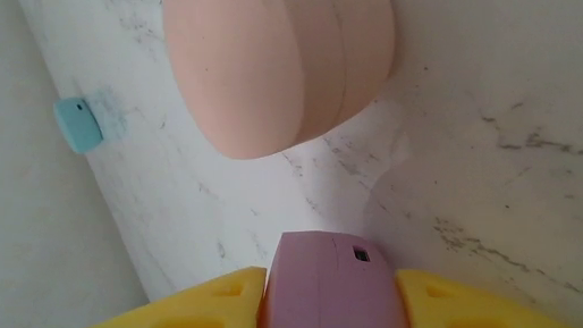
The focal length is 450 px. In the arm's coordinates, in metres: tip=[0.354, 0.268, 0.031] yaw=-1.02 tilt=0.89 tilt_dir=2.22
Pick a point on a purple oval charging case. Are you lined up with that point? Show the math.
Purple oval charging case: at (330, 320)
Where the gripper would land, going straight down: (399, 244)
Gap right in the image ≈ 0.012 m, ignoring height (the point only appears left of the landing spot because of the viewpoint)
Gap up in the image ≈ 0.012 m, ignoring height (the point only appears below the landing spot because of the viewpoint)
Image right, in the arm's axes = (cos(yaw), sin(yaw)) = (cos(-1.02), sin(-1.02)) = (0.523, -0.852)
Image up, in the arm's axes = (-sin(yaw), cos(yaw)) = (0.852, 0.523)
Move = gap right · image right + gap up · image up = 0.012 · (0.523, -0.852) + 0.012 · (0.852, 0.523) = (0.017, -0.004) m
Target = tip + move = (0.354, 0.268) + (0.017, -0.004) = (0.371, 0.264) m
Distance to move = √(0.017² + (-0.004)²) = 0.017 m
Lined up (within 0.02 m)? 0.017 < 0.02, so yes
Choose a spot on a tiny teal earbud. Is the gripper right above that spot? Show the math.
Tiny teal earbud: at (79, 124)
Where the gripper would land, going straight down: (399, 244)
Gap right in the image ≈ -0.360 m
Gap up in the image ≈ -0.128 m, ignoring height (the point only appears above the landing spot because of the viewpoint)
Image right, in the arm's axes = (cos(yaw), sin(yaw)) = (cos(-1.02), sin(-1.02)) = (0.523, -0.852)
Image up, in the arm's axes = (-sin(yaw), cos(yaw)) = (0.852, 0.523)
Move = gap right · image right + gap up · image up = -0.360 · (0.523, -0.852) + (-0.128) · (0.852, 0.523) = (-0.297, 0.240) m
Target = tip + move = (0.354, 0.268) + (-0.297, 0.240) = (0.057, 0.508) m
Distance to move = √((-0.297)² + 0.240²) = 0.382 m
Lined up (within 0.02 m)? 0.382 ≥ 0.02, so no
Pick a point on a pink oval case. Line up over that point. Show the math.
Pink oval case: at (277, 53)
Where the gripper would land, going straight down: (399, 244)
Gap right in the image ≈ -0.005 m
Gap up in the image ≈ 0.053 m
Image right, in the arm's axes = (cos(yaw), sin(yaw)) = (cos(-1.02), sin(-1.02)) = (0.523, -0.852)
Image up, in the arm's axes = (-sin(yaw), cos(yaw)) = (0.852, 0.523)
Move = gap right · image right + gap up · image up = -0.005 · (0.523, -0.852) + 0.053 · (0.852, 0.523) = (0.043, 0.032) m
Target = tip + move = (0.354, 0.268) + (0.043, 0.032) = (0.397, 0.300) m
Distance to move = √(0.043² + 0.032²) = 0.054 m
Lined up before moving (within 0.02 m)? 0.054 ≥ 0.02, so no
